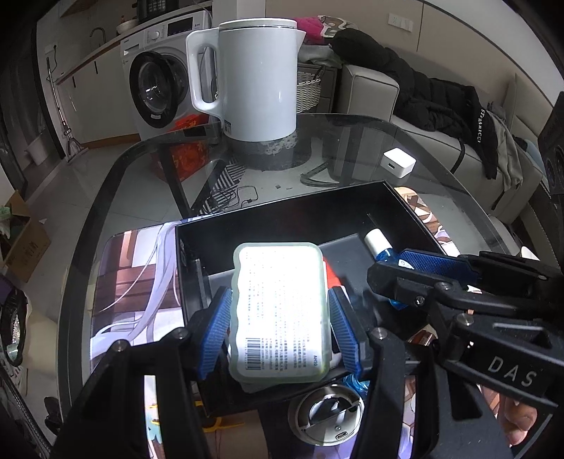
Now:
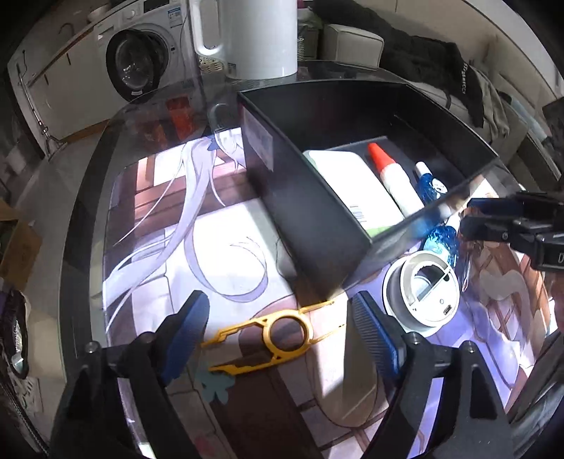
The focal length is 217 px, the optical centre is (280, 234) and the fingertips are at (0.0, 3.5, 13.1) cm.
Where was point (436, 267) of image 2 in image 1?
[344, 399]
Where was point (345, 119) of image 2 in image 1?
[314, 223]
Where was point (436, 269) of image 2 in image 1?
[344, 400]
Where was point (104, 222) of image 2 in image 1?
[94, 287]
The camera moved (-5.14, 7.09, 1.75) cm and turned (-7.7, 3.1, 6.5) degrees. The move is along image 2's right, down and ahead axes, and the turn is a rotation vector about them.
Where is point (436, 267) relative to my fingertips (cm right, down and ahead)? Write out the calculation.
Match in image 1: (344, 399)
Lens distortion: too large to triangulate
Depth by eye ≈ 11.3 cm
Right of the camera ≈ 10.1 cm
Down from the camera ≈ 2.1 cm
Offset = (right, down, depth) - fingertips = (10.1, 2.1, 11.3) - (0.0, 3.5, 13.1) = (10.1, -1.4, -1.8) cm
Between the fingers? no
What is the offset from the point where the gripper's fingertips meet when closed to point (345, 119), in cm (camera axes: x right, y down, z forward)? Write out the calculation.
Match in image 1: (314, 223)
Lens distortion: too large to triangulate
Depth by eye ≈ 16.3 cm
Right of the camera ≈ 5.7 cm
Down from the camera ≈ -9.9 cm
Offset = (right, down, depth) - fingertips = (5.7, -9.9, 16.3) - (0.0, 3.5, 13.1) = (5.7, -13.4, 3.2) cm
Between the fingers? no
